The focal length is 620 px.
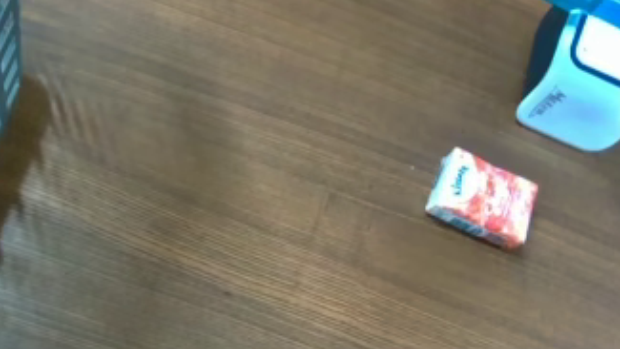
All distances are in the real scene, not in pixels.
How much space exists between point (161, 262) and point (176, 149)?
0.287 ft

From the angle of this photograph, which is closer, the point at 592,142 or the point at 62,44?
the point at 62,44

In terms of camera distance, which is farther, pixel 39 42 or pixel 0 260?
pixel 39 42

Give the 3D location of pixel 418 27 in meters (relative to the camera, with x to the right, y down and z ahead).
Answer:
(0.095, -0.130, 0.569)

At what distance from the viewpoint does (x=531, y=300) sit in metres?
0.493

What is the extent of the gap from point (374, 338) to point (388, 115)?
0.184 metres

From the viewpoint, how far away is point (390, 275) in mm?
468

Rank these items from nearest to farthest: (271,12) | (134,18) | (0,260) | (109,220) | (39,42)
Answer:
(0,260) → (109,220) → (39,42) → (134,18) → (271,12)

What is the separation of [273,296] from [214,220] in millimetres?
70

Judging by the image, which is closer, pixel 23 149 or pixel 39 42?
pixel 23 149

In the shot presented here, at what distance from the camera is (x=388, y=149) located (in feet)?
1.674

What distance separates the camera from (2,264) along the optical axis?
39.1 cm

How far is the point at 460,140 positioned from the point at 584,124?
0.334 ft

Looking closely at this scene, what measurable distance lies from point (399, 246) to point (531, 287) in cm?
11.1

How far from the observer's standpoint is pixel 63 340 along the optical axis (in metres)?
0.384

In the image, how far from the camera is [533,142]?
55.3 centimetres

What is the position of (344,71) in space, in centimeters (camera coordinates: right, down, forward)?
(2.7, -8.6, 52.8)

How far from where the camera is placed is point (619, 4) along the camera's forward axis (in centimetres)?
41.2

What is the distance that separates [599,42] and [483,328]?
246 mm

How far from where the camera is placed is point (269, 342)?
42.3cm

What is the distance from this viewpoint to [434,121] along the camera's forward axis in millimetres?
534

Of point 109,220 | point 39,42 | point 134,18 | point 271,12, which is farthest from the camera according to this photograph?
point 271,12

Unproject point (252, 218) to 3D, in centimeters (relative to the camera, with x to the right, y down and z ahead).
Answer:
(-4.3, 3.3, 45.5)
